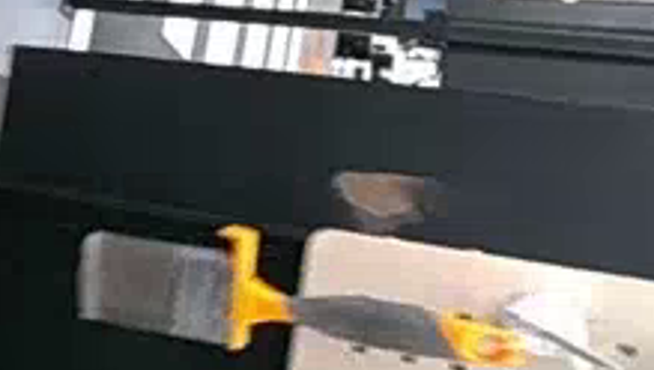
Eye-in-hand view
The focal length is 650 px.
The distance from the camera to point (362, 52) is 727.6 cm.
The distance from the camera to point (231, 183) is 45.6 cm.
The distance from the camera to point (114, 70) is 47.4 cm.
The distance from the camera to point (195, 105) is 46.5 cm.
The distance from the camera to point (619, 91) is 198.4 cm.
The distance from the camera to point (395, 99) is 45.4 cm.
